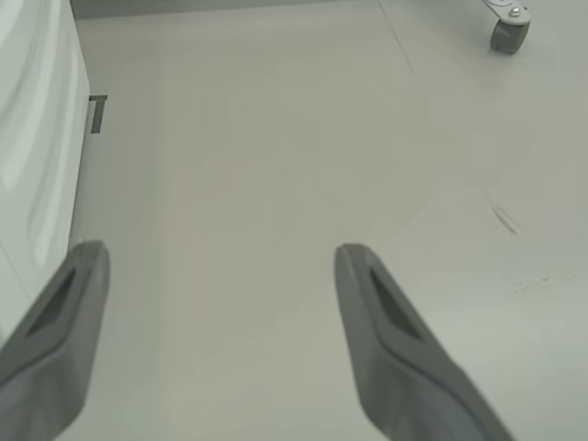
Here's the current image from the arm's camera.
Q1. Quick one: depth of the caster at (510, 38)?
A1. Approximately 91.2 cm

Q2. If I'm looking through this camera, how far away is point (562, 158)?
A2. Approximately 75.4 cm

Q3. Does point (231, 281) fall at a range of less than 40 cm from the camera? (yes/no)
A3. No

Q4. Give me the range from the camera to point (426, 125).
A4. Approximately 79.1 cm

